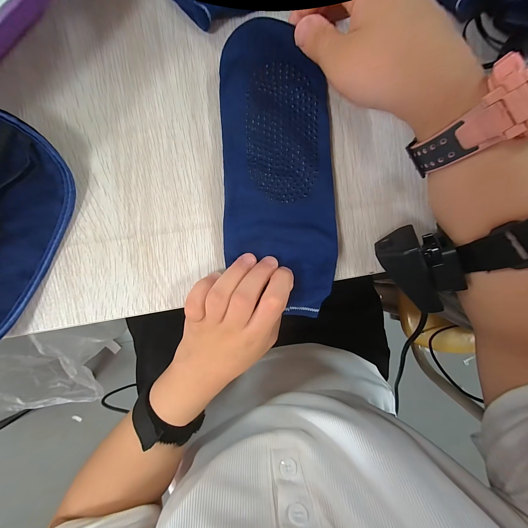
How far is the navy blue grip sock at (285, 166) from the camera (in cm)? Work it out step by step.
Endpoints: (275, 18), (285, 314)
Actual size ≈ 22.6 cm
Size in pixels = sqrt((285 - 275)^2 + (314 - 18)^2) = 296 px
Focal length ≈ 230 px
Distance = focal length * actual size / size in pixels = 230 * 22.6 / 296 = 17.6 cm
